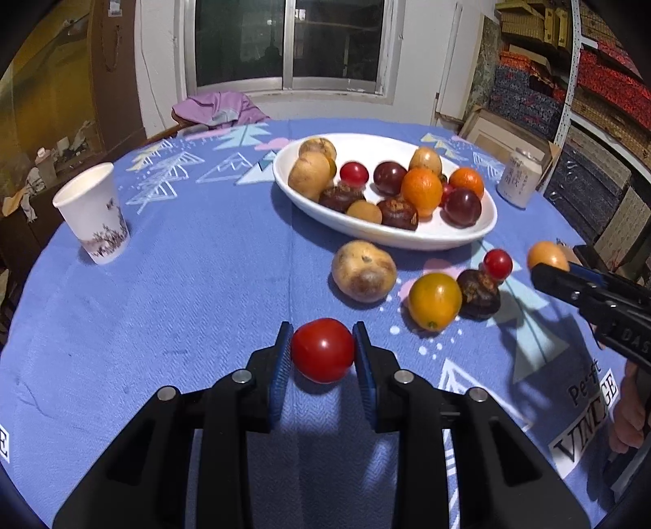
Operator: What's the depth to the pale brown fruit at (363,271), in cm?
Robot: 15.4
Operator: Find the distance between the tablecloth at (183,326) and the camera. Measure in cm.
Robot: 14.9
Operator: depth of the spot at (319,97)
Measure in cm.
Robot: 110.3
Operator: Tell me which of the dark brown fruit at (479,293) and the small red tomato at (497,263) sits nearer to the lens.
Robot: dark brown fruit
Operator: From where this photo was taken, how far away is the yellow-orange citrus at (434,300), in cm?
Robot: 14.0
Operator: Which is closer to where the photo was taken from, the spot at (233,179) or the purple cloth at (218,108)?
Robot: spot at (233,179)
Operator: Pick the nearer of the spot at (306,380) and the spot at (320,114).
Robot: spot at (306,380)
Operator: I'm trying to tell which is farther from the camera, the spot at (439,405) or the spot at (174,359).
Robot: spot at (174,359)
